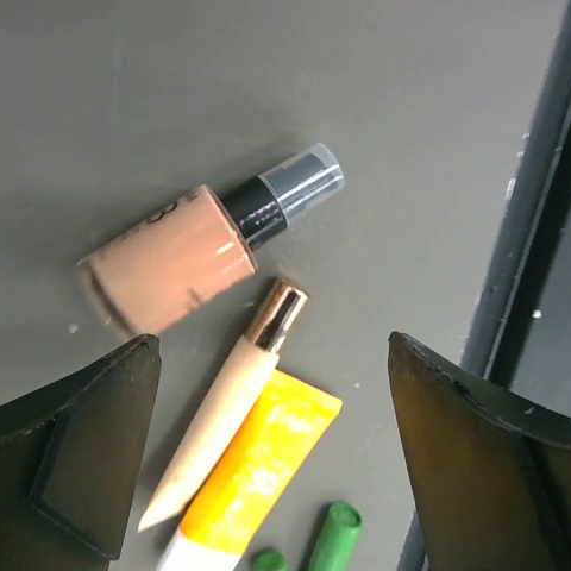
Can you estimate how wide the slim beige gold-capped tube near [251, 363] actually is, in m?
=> 0.019 metres.
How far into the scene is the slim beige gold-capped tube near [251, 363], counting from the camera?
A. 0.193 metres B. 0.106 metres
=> A
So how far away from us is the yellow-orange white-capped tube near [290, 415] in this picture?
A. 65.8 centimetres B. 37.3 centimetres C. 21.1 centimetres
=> C
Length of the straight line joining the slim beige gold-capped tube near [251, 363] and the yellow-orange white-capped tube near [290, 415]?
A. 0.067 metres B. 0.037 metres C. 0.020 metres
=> B
